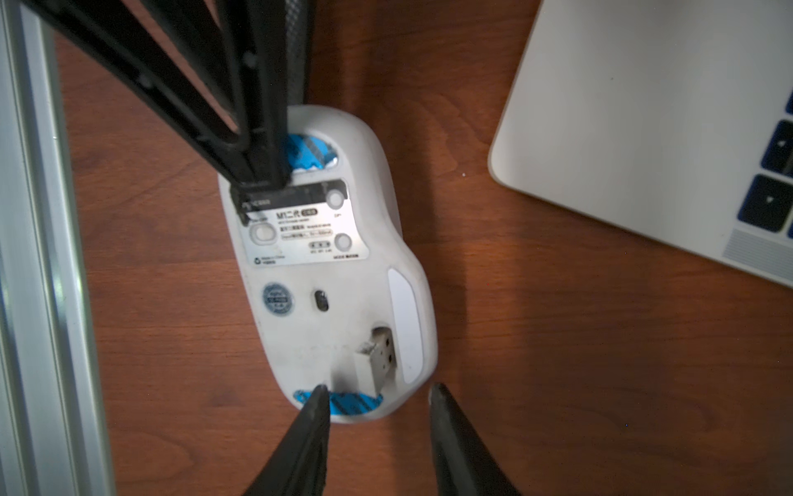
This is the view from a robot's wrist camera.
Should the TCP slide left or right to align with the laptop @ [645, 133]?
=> Right, that's it.
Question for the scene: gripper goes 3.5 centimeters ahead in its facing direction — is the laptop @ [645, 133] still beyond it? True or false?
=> True
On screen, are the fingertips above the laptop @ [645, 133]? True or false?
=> False.
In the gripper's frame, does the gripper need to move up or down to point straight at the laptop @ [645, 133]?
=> You'd move up.
